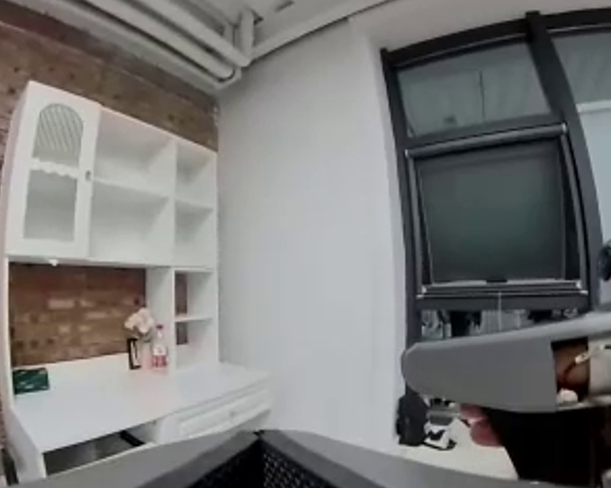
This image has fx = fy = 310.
[INFO] depth of the spot at <3, 94>: 94 cm
[INFO] plain white wall (x, y): <306, 235>
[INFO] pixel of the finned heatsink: not in the image
[INFO] distant one of the spot at <487, 88>, the spot at <98, 262>: the spot at <487, 88>
